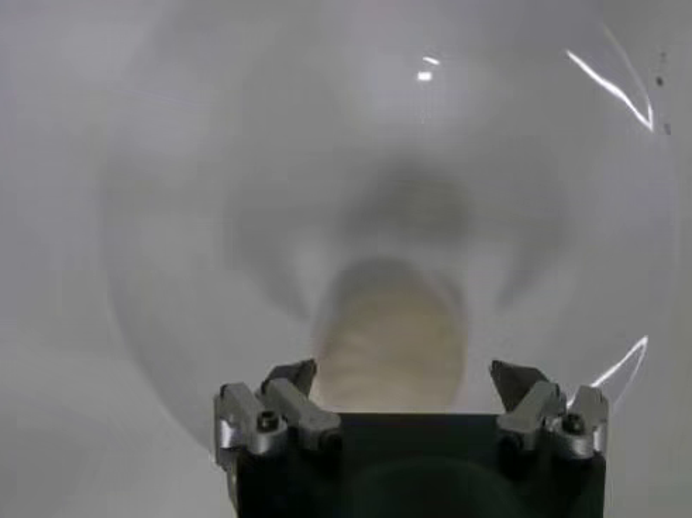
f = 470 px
- How far does the spot at (x=7, y=87) sit from the baozi at pixel (x=391, y=342)?
A) 996 mm
B) 624 mm
C) 245 mm
D) 391 mm
- C)
- how far between the spot at (x=110, y=166) and the spot at (x=618, y=175)
A) 284 mm
B) 932 mm
C) 515 mm
D) 157 mm
- A)
- From where this photo was taken, how far away is the baozi at pixel (x=391, y=342)?
A) 260 mm
B) 522 mm
C) 1048 mm
- A)
- Can you estimate how far the spot at (x=481, y=310) is from the spot at (x=196, y=487)?
A) 381 mm
B) 184 mm
- B)
- Measure how far the spot at (x=633, y=386) and the spot at (x=553, y=76) are from each other.
A) 62 mm
B) 191 mm
C) 109 mm
- B)
- Give me the depth of the spot at (x=110, y=166).
A) 257 mm
B) 128 mm
- A)
